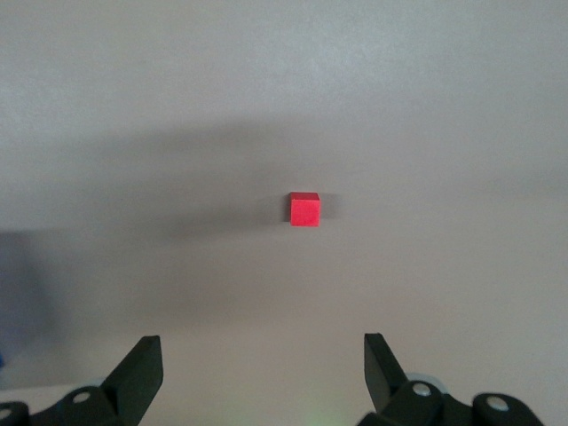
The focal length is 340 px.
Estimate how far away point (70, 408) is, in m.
0.098
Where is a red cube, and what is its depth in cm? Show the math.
Position in the image: (304, 215)
Edge pixels: (305, 193), (305, 225)
Apparent size = 225 - 193 = 32 px
Physical size: about 4.2 cm
Depth = focal length * physical size / apparent size = 340 * 4.2 / 32 = 44.6 cm
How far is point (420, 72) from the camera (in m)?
0.405
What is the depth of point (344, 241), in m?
0.478
